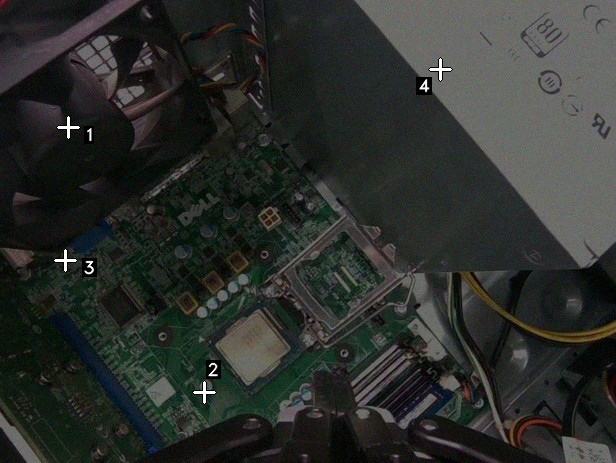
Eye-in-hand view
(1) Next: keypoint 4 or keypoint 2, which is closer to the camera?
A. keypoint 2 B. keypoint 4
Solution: B
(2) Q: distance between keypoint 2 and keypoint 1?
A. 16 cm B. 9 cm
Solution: A
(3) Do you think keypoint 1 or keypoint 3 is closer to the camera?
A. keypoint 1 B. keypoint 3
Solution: A
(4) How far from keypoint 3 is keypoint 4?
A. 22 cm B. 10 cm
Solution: A
